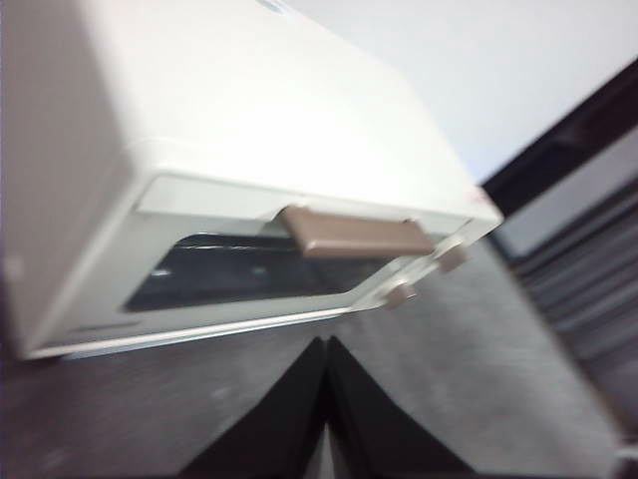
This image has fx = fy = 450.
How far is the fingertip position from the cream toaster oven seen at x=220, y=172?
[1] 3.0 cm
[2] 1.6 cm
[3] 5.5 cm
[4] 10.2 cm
[4] 10.2 cm
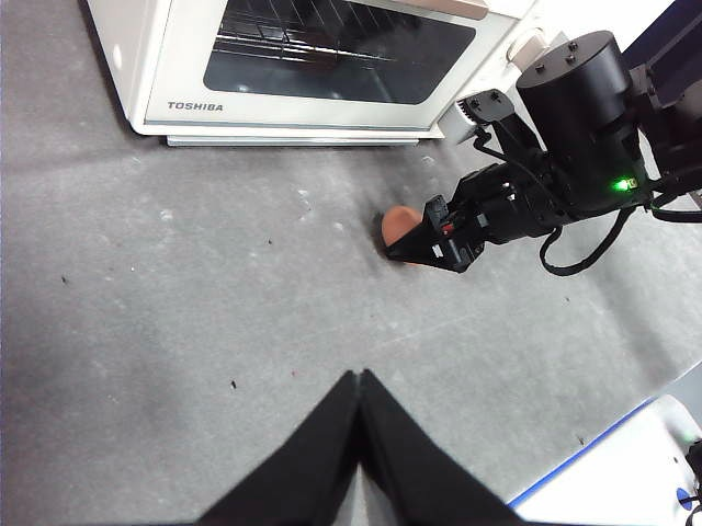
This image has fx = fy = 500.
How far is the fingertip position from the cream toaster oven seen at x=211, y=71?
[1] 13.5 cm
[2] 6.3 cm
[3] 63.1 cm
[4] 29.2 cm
[4] 29.2 cm
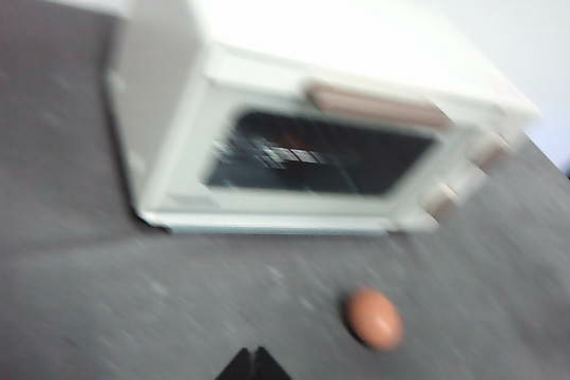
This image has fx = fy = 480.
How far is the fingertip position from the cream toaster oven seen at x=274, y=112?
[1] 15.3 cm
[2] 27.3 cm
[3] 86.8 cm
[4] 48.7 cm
[2] 27.3 cm
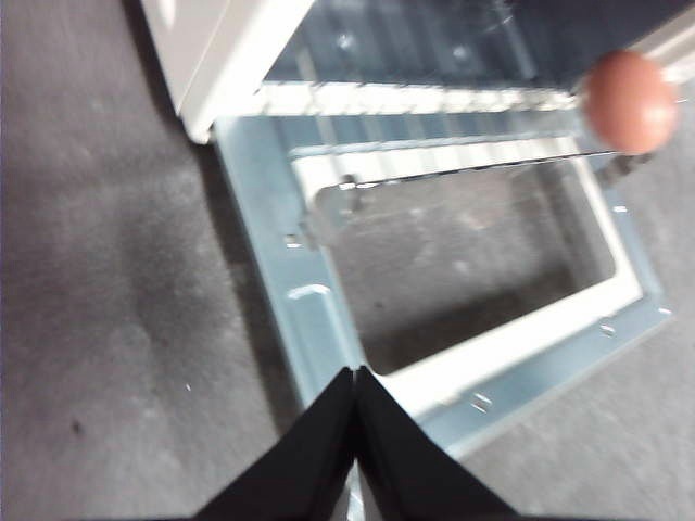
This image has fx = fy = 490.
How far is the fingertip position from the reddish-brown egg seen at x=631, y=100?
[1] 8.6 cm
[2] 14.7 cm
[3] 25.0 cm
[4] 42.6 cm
[3] 25.0 cm
